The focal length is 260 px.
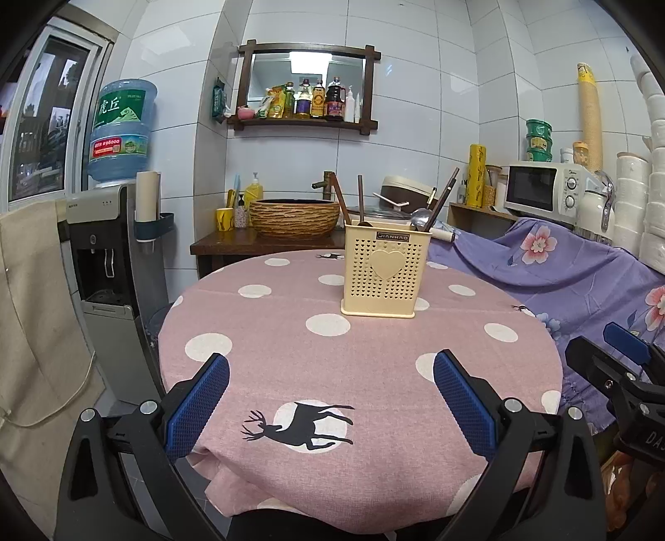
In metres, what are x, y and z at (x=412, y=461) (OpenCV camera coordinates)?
(0.072, 0.162, 0.178)

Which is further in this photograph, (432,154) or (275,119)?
(432,154)

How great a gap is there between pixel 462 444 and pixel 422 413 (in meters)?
0.059

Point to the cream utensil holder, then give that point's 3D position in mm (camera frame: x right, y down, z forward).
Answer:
(381, 269), at (80, -16, 407)

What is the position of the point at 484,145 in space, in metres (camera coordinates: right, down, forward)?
(0.933, -0.821, 1.197)

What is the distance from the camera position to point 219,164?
42.32 inches

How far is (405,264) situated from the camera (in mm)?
403

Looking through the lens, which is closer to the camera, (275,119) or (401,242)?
(401,242)

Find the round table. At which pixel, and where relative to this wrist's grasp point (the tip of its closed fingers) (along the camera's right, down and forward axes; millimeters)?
(291, 358), offset (-53, 67, 187)

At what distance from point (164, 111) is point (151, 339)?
89.8 centimetres

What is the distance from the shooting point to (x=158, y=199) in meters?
0.669

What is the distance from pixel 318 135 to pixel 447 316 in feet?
3.730

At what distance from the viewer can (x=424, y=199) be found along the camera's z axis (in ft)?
3.639

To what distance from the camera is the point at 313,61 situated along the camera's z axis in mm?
1024

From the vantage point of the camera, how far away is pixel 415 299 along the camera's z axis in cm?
42.8

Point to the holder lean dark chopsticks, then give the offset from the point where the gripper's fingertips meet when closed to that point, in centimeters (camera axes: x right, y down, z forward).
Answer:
(443,200), offset (18.6, -16.8, 25.5)

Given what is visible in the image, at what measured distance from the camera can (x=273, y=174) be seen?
122.5 cm

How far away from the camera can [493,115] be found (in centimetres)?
105.0

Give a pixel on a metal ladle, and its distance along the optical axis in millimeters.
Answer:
(421,217), 424 millimeters

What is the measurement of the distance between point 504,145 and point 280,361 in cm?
150.9

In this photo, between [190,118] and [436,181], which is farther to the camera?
[436,181]
